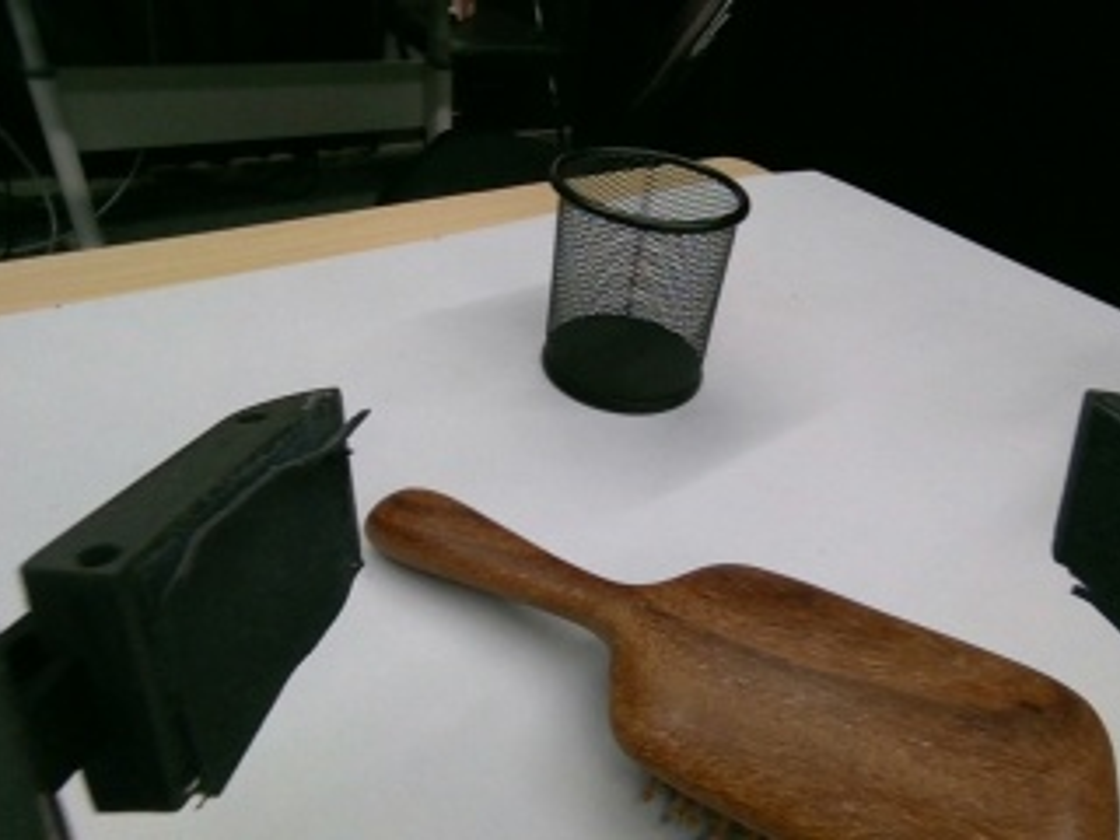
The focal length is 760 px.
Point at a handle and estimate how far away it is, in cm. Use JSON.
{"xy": [428, 533], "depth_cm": 25.8}
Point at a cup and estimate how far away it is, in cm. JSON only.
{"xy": [635, 187], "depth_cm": 37.5}
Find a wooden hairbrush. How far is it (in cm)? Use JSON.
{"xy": [834, 726], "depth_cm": 20.0}
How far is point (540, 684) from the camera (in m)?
0.244
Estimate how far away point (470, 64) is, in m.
2.078
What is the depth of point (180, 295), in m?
0.384
